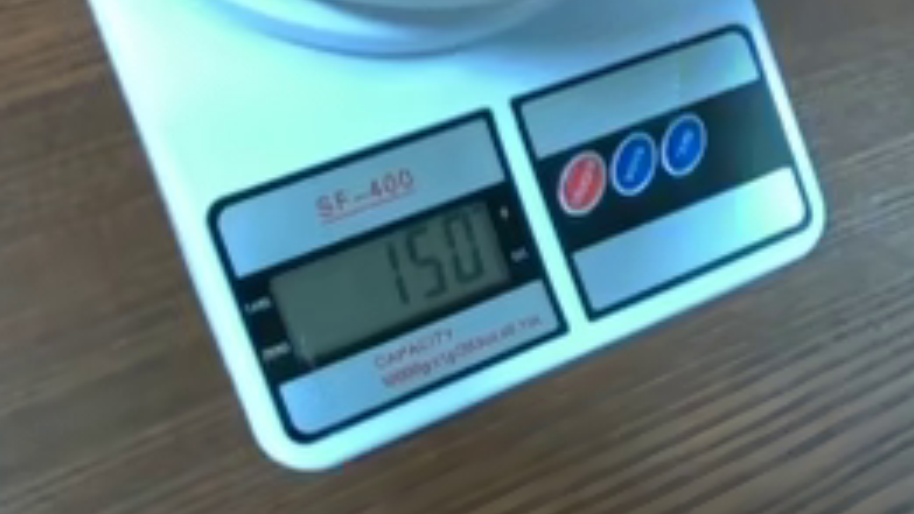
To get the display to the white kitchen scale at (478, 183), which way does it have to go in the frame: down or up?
up
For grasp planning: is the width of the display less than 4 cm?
yep
